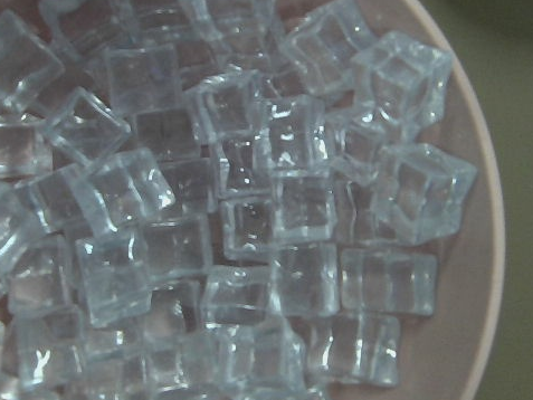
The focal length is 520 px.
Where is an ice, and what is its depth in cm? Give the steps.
Position in the image: (392, 281)
Endpoints: (342, 278), (434, 284)
Apparent span = √((434 − 342)² + (284 − 278)²) = 92 px
True span ≈ 3.1 cm
Distance from the camera = focal length × true span / apparent span = 520 × 3.1 / 92 = 17.5 cm
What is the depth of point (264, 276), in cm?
18.7
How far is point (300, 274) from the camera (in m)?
0.19
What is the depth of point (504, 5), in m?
0.26
